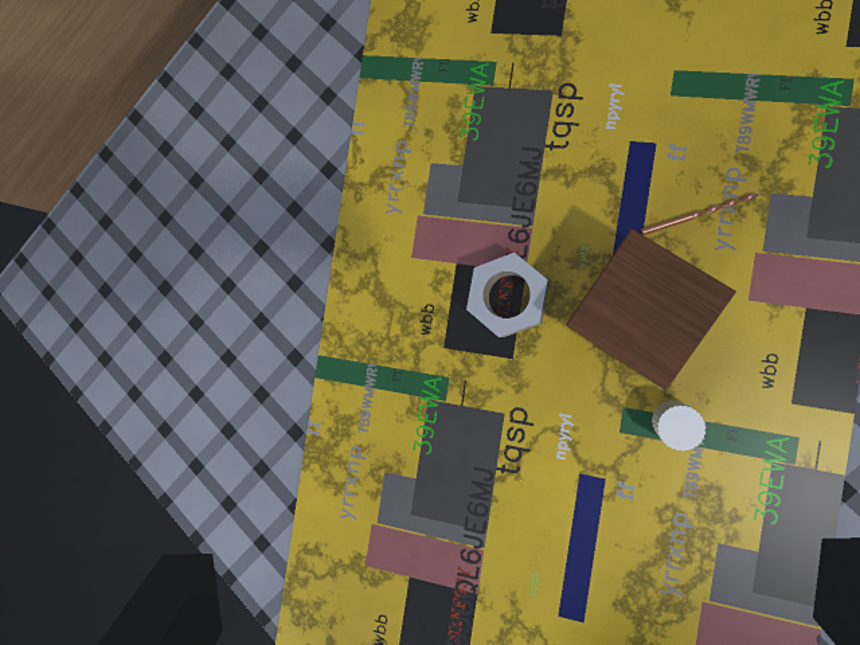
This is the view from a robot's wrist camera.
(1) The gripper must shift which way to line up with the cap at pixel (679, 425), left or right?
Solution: Easy: right.
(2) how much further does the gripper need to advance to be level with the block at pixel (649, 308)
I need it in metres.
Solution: Roughly 0.186 m ahead of the tips.
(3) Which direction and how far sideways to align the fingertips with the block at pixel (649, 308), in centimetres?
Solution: Approximately 8.1 cm right.
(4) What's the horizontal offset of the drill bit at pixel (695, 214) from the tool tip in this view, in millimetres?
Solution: Approximately 118 mm right.
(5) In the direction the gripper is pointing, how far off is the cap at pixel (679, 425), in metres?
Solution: The cap at pixel (679, 425) is 0.191 m ahead.
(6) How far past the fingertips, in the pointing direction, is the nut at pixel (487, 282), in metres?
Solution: 0.238 m from the fingertips.
